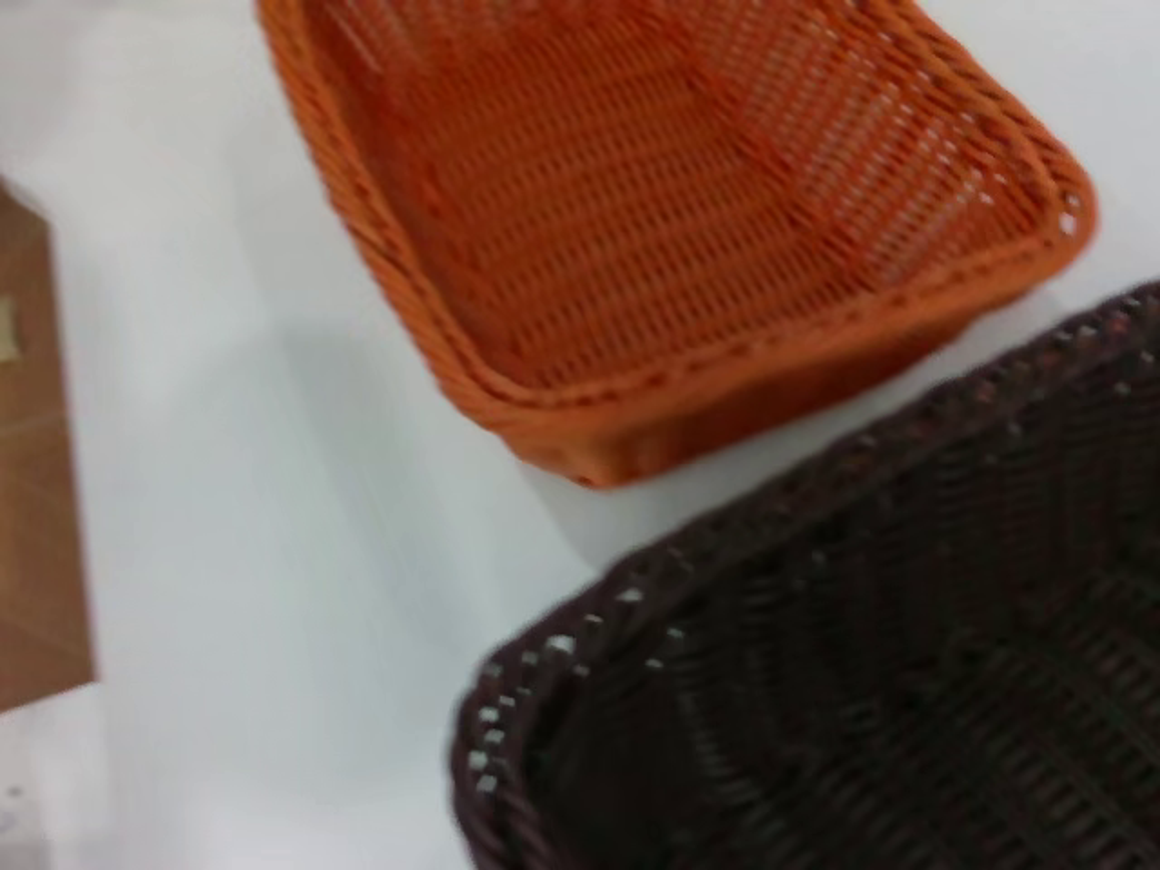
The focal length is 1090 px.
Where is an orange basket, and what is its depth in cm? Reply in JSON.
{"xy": [671, 200], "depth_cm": 42.6}
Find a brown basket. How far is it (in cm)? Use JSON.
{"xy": [870, 671], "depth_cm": 30.7}
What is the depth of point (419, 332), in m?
0.299
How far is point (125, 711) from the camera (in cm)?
33.4
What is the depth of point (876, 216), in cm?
38.9
